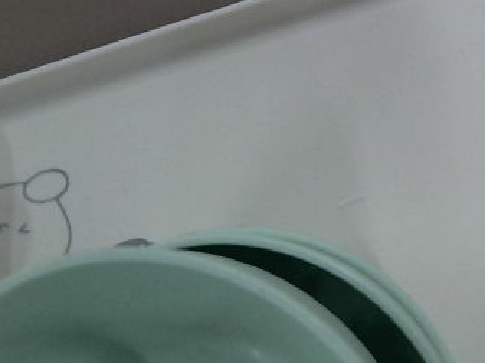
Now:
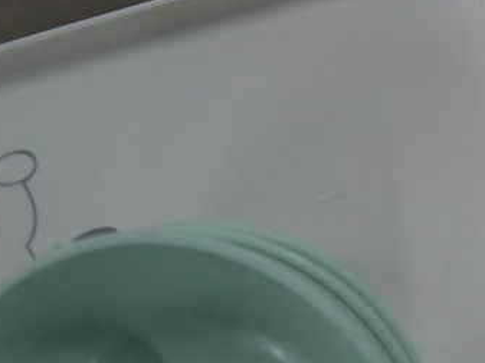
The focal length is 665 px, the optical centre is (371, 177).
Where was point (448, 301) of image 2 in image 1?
[465, 297]
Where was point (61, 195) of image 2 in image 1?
[94, 209]
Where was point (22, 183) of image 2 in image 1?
[55, 200]
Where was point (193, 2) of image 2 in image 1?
[213, 22]
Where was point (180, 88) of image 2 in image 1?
[203, 104]
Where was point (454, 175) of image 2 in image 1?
[467, 177]
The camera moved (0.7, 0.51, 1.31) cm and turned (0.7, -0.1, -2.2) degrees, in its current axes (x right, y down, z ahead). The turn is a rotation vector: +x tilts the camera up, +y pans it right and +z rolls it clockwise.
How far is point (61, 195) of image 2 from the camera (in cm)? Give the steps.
In image 1: (94, 209)
Lens distortion: small
Corrected for the turn = (94, 209) rotated by (-0.7, 0.1, 2.2) degrees = (94, 206)
Disparity in x = 94 - 61 = 33 px
Pixels from centre = 94 - 371 = -277 px
Depth = (focal length * move right - pixels from centre * move ahead) / disparity = (665 * 0.7 - (-277) * 1.31) / 33 = (465.5 - (-362.87)) / 33 = 828.37 / 33 = 25.1 cm
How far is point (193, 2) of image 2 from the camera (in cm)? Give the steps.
In image 1: (213, 22)
Lens distortion: small
Corrected for the turn = (213, 22) rotated by (-0.7, 0.1, 2.2) degrees = (221, 25)
Disparity in x = 221 - 193 = 28 px
Pixels from centre = 221 - 371 = -150 px
Depth = (focal length * move right - pixels from centre * move ahead) / disparity = (665 * 0.7 - (-150) * 1.31) / 28 = (465.5 - (-196.5)) / 28 = 662 / 28 = 23.6 cm
